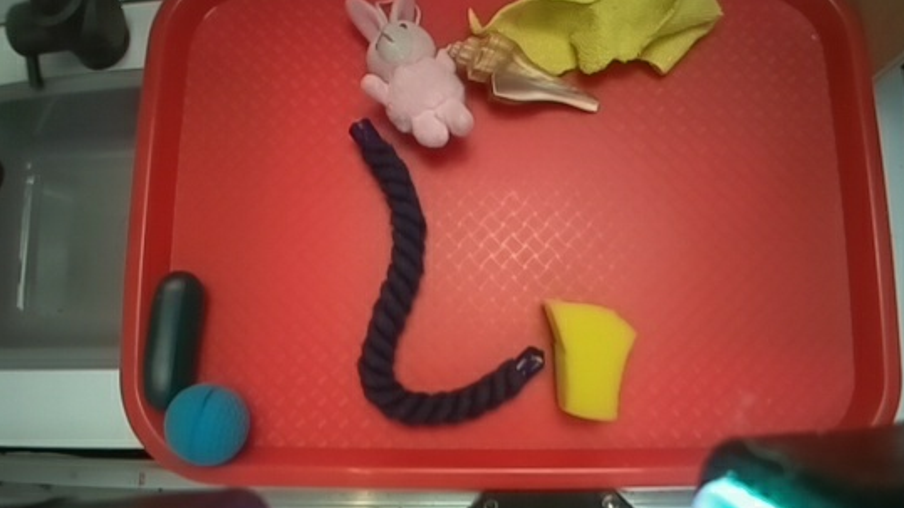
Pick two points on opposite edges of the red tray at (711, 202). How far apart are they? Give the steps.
Actual span ≈ 40.1 cm
Edges: (131, 217), (886, 217)
Apparent span = 886 − 131 = 755 px
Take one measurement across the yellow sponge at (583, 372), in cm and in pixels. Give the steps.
Actual span ≈ 5.7 cm
Edges: (578, 417), (592, 305)
Apparent span = √((592 − 578)² + (417 − 305)²) = 113 px
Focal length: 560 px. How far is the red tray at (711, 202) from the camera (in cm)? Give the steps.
Depth = focal length × actual span ÷ apparent span = 560 × 40.1 ÷ 755 = 29.7 cm
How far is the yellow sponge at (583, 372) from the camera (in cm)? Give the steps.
Depth = focal length × actual span ÷ apparent span = 560 × 5.7 ÷ 113 = 28.2 cm
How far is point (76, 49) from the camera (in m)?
0.285
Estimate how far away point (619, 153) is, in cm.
30.0
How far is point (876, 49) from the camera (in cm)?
29.7
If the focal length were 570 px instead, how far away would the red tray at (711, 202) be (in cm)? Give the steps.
Depth = focal length × actual span ÷ apparent span = 570 × 40.1 ÷ 755 = 30.3 cm
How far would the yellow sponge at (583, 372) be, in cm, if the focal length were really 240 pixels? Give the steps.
Depth = focal length × actual span ÷ apparent span = 240 × 5.7 ÷ 113 = 12.1 cm
